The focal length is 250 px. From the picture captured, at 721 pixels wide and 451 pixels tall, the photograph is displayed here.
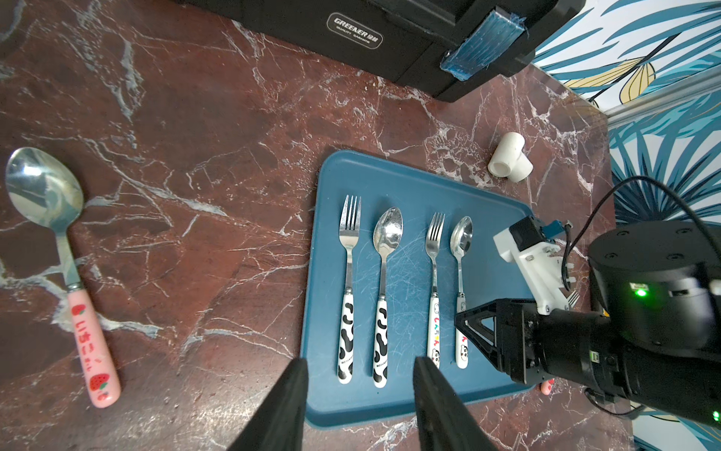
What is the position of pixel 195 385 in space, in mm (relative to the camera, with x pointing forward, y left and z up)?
(213, 140, -127)

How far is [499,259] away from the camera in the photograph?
1.274 ft

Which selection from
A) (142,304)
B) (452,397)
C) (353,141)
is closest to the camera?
(452,397)

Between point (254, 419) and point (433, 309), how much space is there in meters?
0.276

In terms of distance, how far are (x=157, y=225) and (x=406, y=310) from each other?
26.2 cm

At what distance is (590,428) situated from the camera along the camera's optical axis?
0.456 metres

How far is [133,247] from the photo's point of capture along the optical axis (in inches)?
8.10

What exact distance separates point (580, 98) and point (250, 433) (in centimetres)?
80.8

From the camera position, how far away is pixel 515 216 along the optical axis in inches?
16.48

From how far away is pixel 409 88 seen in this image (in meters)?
0.354

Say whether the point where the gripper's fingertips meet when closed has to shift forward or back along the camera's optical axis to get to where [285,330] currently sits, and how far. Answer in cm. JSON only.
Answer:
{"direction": "forward", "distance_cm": 15.4}

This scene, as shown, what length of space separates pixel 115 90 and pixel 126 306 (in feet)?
0.552

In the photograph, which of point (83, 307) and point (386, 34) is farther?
point (386, 34)

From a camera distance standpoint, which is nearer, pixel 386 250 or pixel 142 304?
pixel 142 304

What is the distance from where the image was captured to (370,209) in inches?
11.79

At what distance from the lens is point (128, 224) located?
206mm

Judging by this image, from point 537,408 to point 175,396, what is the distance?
49.5cm

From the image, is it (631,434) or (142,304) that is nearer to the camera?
(142,304)

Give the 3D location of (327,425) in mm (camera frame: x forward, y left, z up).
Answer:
(246, 32, -183)

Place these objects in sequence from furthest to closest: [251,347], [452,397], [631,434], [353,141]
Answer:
[631,434], [353,141], [251,347], [452,397]

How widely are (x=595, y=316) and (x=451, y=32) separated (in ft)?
0.905

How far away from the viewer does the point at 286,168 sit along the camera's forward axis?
10.52 inches

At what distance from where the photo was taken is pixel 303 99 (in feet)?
0.932

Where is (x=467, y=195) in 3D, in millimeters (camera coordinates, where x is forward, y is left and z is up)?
(375, -159, 40)

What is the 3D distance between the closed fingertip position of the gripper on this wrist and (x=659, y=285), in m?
0.180

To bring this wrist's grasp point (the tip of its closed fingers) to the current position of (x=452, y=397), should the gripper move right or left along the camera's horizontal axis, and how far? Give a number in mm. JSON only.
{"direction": "right", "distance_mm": 26}

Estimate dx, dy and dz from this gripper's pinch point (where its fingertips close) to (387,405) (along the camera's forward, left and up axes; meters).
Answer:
(0.187, -0.030, -0.139)
